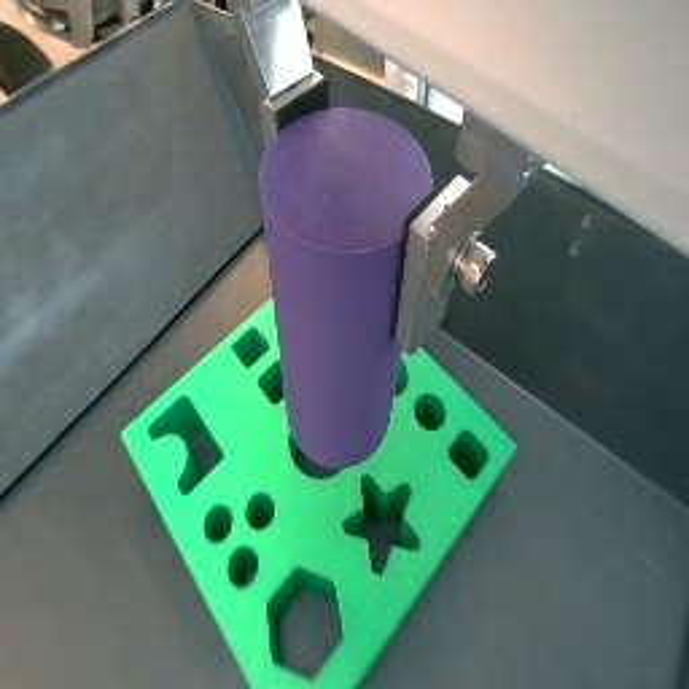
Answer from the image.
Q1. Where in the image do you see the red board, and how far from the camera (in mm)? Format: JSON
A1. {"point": null, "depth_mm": null}

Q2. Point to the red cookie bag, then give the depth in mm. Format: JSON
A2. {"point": null, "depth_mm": null}

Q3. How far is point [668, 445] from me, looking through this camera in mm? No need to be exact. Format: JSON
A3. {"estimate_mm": 348}

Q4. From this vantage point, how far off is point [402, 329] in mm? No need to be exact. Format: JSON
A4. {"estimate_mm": 136}

